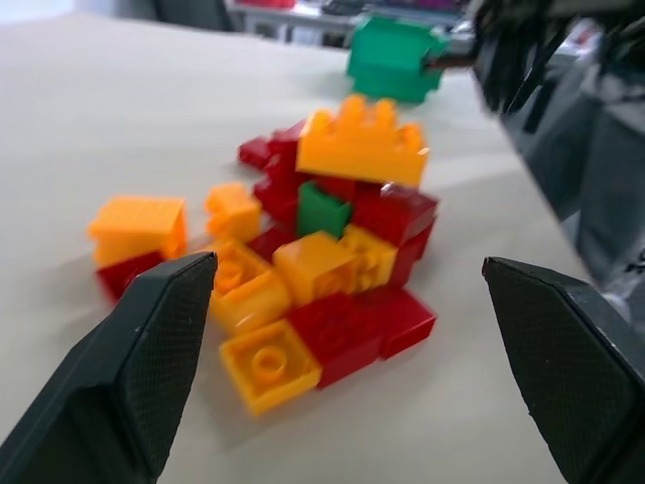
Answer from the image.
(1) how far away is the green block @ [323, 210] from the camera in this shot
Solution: 214 millimeters from the camera.
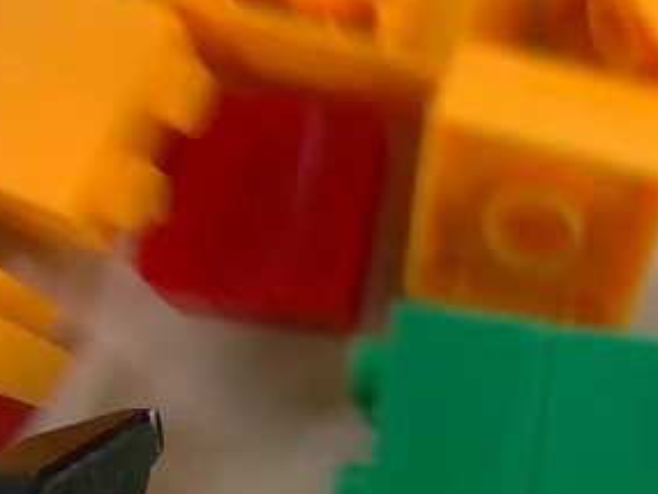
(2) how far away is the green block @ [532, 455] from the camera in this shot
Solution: 98 millimeters from the camera.
